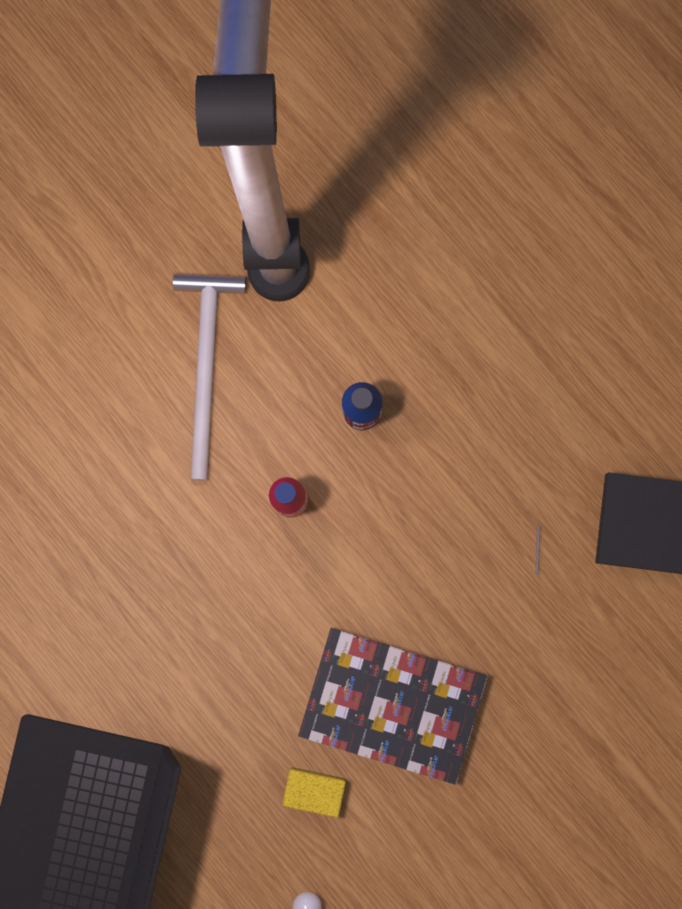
Prompt: Estimate the distance that separates the bottle near <288, 497> and the book near <392, 706>. Use m.
Response: Somewhere around 0.36 m.

Prompt: How far does the camera sit from the bottle near <288, 497> (m)?
Response: About 2.21 m.

Prompt: I want to know how far the spot at pixel <297, 108> is from the laptop near <83, 818>. Use m.
Response: Around 1.14 m, point to point.

Prompt: Report the depth value at the spot at pixel <186, 516>. Use m.
Response: It's roughly 2.38 m from the lens.

Prompt: How far away from the viewer does the book near <392, 706> sit (m)?
Response: 2.32 m or so.

